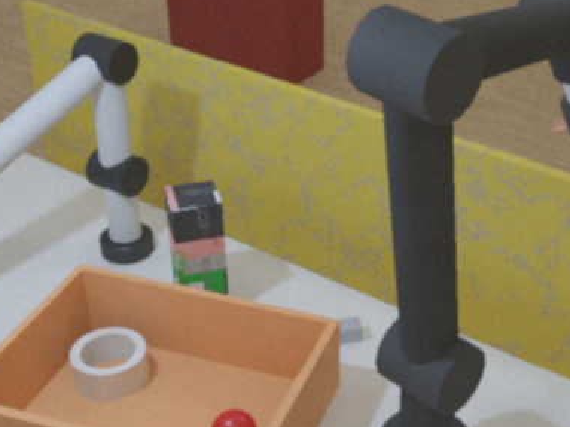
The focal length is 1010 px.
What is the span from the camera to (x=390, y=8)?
990mm

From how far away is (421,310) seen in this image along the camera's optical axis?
1.141m

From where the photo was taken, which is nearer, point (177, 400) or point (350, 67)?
point (350, 67)

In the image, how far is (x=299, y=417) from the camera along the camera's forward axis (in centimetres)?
129.2

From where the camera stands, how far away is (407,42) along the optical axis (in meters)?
0.942

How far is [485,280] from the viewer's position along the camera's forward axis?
160.3 cm

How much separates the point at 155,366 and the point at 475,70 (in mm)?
736

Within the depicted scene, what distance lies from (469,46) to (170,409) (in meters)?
0.716

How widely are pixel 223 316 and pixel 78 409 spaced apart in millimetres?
231

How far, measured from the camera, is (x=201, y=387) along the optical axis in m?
1.456

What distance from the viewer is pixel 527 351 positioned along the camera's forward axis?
1.615m

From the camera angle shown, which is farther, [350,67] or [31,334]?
[31,334]

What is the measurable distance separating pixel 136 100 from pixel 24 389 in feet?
2.274

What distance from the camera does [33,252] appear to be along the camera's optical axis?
5.773ft

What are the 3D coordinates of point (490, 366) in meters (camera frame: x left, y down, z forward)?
(-0.301, 0.226, 1.470)

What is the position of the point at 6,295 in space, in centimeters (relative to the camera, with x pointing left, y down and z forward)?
(43.4, 12.8, 166.0)
